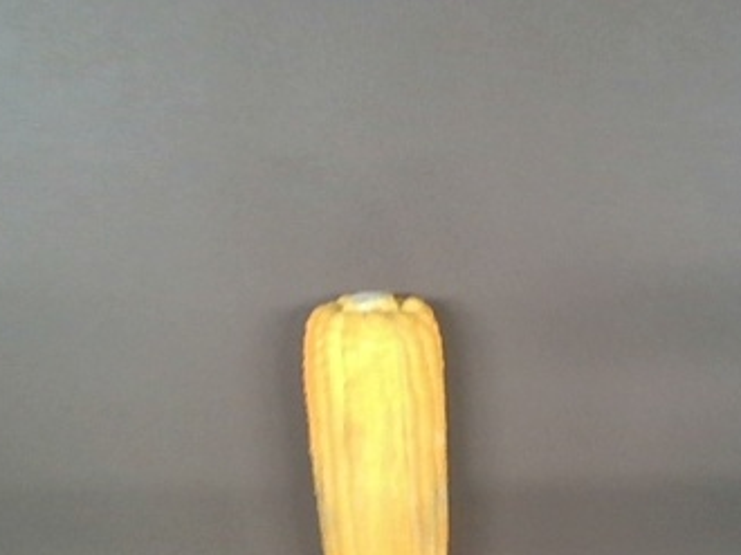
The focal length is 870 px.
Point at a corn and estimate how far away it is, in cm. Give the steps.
Location: (378, 495)
Endpoints: (316, 496), (448, 491)
Apparent span = sqrt((448 - 316)^2 + (496 - 491)^2) = 132 px
Physical span ≈ 4.9 cm
Distance = focal length * physical span / apparent span = 870 * 4.9 / 132 = 32.3 cm
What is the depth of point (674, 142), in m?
0.328
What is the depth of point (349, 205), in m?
0.333
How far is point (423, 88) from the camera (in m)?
0.323
